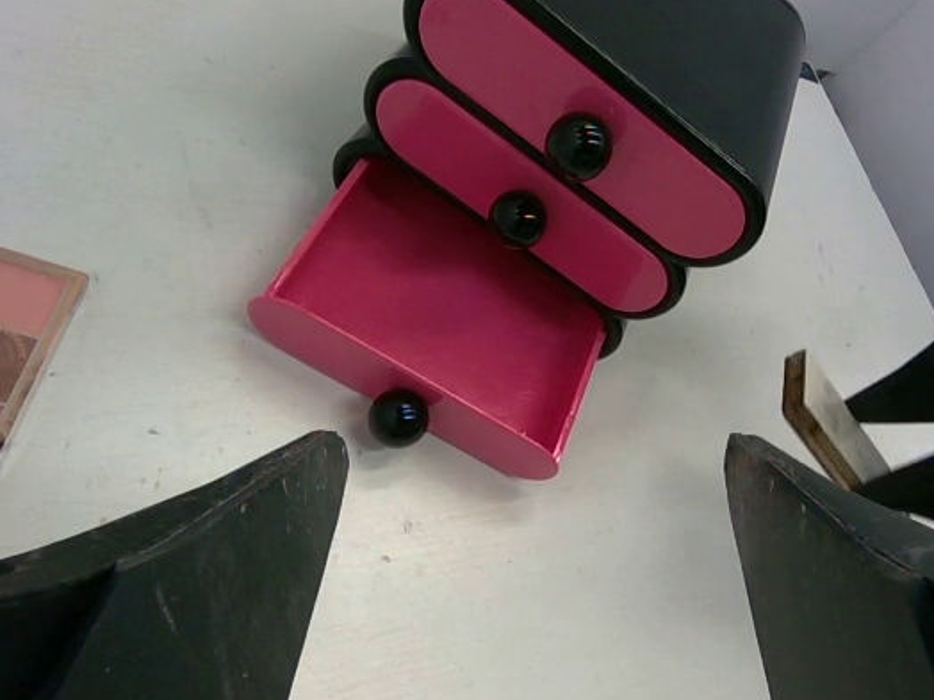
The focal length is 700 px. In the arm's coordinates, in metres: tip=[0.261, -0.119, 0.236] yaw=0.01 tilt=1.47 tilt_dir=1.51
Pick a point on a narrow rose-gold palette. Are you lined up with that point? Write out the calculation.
Narrow rose-gold palette: at (41, 293)
Where the gripper would land if it went straight down: (287, 632)
Offset right in the image: about -0.137 m
Offset up in the image: about 0.127 m
Image right, in the arm's axes = (cos(yaw), sin(yaw)) = (cos(0.01), sin(0.01)) = (1.000, 0.010)
Image up, in the arm's axes = (-sin(yaw), cos(yaw)) = (-0.010, 1.000)
Move = offset right * image right + offset up * image up = -0.137 * (1.000, 0.010) + 0.127 * (-0.010, 1.000) = (-0.138, 0.126) m
Target = tip + move = (0.261, -0.119) + (-0.138, 0.126) = (0.123, 0.007) m
Distance to move = sqrt((-0.138)^2 + 0.126^2) = 0.187 m
Lined up (within 0.02 m)? 0.187 >= 0.02, so no
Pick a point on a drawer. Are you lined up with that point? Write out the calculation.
Drawer: at (425, 122)
Where the gripper would land if it went straight down: (287, 632)
Offset right in the image: about -0.005 m, after correcting for the viewing angle (in raw pixels, the point is right of the landing spot)
Offset up in the image: about 0.222 m
Image right, in the arm's axes = (cos(yaw), sin(yaw)) = (cos(0.01), sin(0.01)) = (1.000, 0.010)
Image up, in the arm's axes = (-sin(yaw), cos(yaw)) = (-0.010, 1.000)
Move = offset right * image right + offset up * image up = -0.005 * (1.000, 0.010) + 0.222 * (-0.010, 1.000) = (-0.007, 0.222) m
Target = tip + move = (0.261, -0.119) + (-0.007, 0.222) = (0.254, 0.103) m
Distance to move = sqrt((-0.007)^2 + 0.222^2) = 0.222 m
Lined up (within 0.02 m)? 0.222 >= 0.02, so no
